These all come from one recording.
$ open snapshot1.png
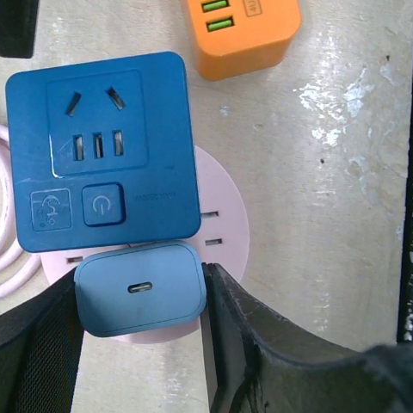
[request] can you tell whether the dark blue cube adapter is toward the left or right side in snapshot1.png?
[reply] left
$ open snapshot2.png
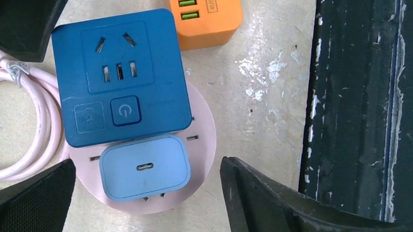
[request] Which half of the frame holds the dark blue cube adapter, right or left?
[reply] left
